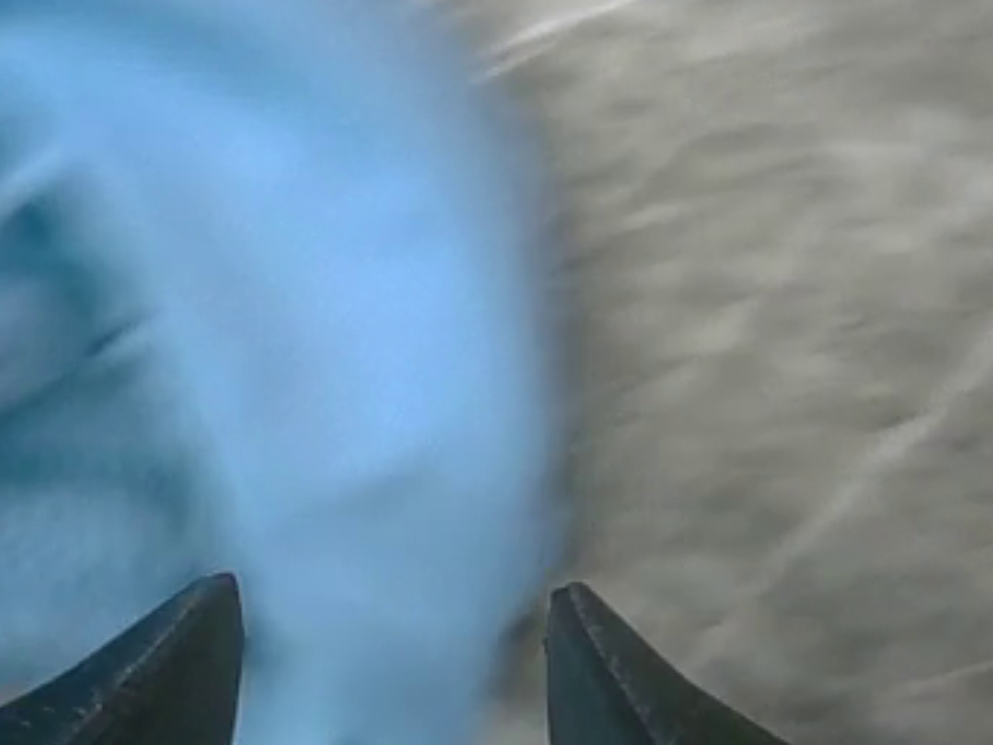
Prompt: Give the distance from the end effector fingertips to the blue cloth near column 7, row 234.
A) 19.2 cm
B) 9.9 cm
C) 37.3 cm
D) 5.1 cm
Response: B)

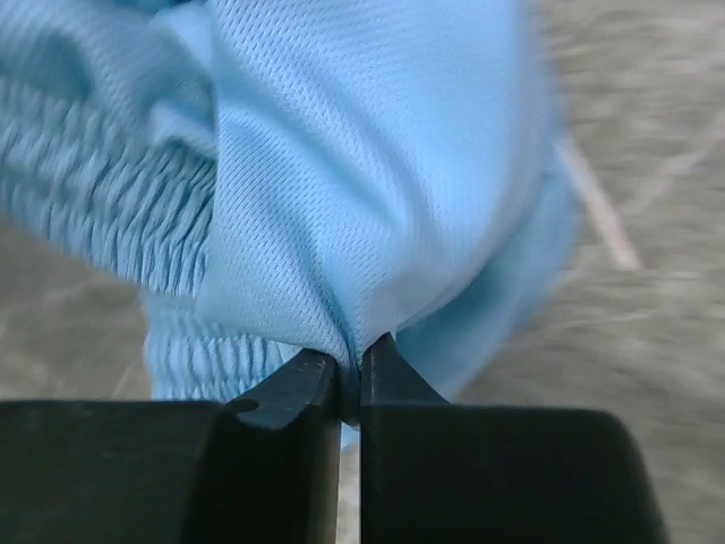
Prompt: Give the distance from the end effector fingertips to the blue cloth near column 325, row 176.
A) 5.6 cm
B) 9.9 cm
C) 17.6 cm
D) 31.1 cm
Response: A)

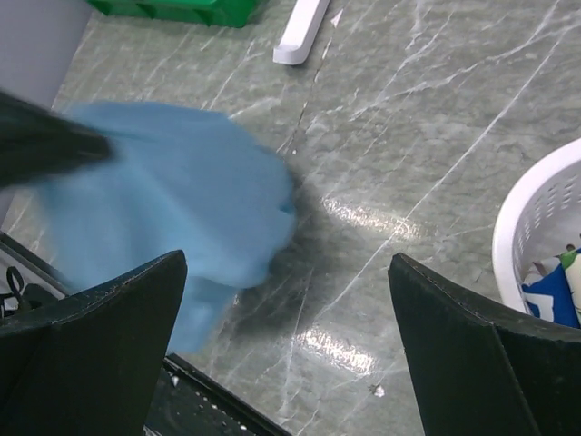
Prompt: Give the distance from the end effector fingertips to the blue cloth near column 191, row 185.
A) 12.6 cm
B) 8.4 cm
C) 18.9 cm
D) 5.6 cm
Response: A)

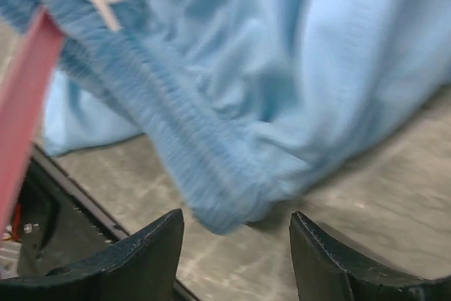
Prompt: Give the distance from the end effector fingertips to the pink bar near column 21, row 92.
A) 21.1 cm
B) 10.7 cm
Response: B)

